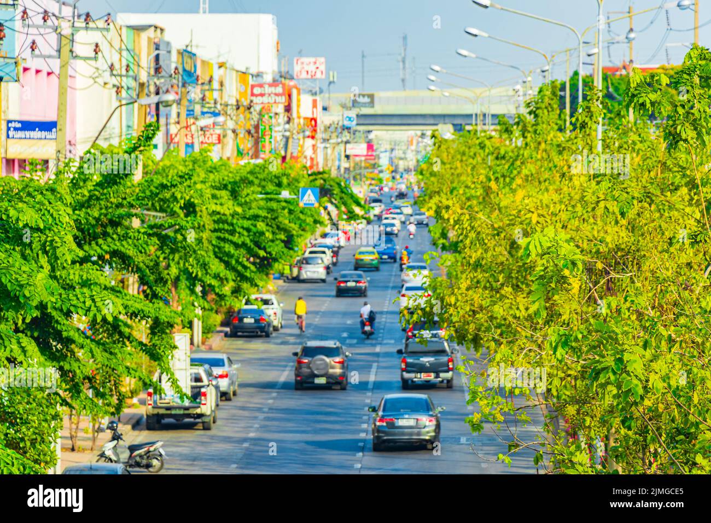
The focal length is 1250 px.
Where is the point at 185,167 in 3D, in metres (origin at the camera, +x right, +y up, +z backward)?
(-5.36, 2.97, -39.25)

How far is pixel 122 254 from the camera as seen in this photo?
22391mm

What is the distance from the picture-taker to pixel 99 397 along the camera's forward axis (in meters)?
21.6

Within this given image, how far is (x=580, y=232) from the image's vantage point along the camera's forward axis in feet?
54.1

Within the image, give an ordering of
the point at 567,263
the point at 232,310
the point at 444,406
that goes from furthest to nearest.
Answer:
the point at 232,310 > the point at 444,406 > the point at 567,263

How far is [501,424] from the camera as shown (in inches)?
1282

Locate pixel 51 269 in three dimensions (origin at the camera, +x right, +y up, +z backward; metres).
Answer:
(-4.63, -0.13, -19.03)

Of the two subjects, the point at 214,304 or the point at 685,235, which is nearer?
the point at 685,235

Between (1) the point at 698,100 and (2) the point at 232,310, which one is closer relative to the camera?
(1) the point at 698,100

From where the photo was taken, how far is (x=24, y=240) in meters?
18.1

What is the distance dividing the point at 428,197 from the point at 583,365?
55950 mm

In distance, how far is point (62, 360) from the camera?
19859 millimetres

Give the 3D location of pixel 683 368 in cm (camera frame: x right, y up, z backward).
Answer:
(275, -90, -1046)

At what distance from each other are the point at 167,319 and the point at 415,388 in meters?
18.2

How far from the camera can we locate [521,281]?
19.8 metres

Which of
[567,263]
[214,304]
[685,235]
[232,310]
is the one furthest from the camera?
[232,310]

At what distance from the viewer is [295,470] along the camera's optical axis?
26281 millimetres

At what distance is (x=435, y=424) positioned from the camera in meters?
29.4

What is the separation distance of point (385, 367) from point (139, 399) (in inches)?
407

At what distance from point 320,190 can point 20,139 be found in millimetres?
26476

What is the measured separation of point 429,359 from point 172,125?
30.4 metres

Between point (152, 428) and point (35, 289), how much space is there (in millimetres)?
16158
